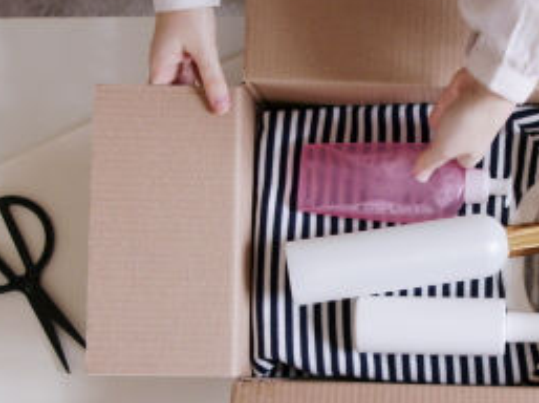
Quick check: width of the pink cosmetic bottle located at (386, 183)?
roughly 0.067 m
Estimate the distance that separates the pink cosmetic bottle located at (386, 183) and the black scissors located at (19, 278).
roughly 0.406 m
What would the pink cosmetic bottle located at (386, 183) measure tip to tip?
roughly 0.180 m
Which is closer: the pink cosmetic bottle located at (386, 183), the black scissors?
the pink cosmetic bottle
